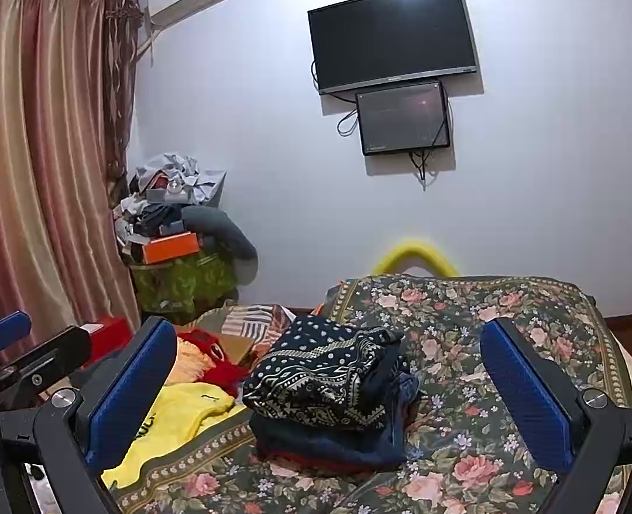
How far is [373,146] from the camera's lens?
142.1 cm

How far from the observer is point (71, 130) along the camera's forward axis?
1.455m

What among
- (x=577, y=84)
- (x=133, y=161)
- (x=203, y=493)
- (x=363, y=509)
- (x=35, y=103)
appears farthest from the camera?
(x=133, y=161)

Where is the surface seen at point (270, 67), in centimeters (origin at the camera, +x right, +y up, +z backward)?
(-22.6, 89.5, -154.7)

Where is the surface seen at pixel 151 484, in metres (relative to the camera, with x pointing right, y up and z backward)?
(-0.217, -0.307, -0.374)

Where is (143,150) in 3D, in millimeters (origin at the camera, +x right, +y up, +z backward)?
(-1070, 630, -1983)

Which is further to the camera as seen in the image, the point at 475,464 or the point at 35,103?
the point at 35,103

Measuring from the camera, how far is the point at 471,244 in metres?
1.457

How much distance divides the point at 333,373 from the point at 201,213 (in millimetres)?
1367

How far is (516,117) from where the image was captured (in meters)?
1.230

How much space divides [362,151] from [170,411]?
123.4 cm

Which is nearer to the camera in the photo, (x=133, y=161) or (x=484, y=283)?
(x=484, y=283)

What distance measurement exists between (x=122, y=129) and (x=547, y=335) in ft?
7.149

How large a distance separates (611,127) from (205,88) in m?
1.985

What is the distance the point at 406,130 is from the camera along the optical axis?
135.1cm

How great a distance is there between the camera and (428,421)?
0.469 meters

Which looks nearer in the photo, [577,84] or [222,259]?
[577,84]

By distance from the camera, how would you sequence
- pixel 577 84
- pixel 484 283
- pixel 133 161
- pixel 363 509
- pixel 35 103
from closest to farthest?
pixel 363 509, pixel 484 283, pixel 577 84, pixel 35 103, pixel 133 161

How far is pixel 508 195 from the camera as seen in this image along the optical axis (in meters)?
1.339

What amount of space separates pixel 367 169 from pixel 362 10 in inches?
27.86

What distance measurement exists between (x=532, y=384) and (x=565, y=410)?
12 mm

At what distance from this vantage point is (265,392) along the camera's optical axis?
1.400ft

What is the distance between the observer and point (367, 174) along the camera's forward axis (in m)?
1.536
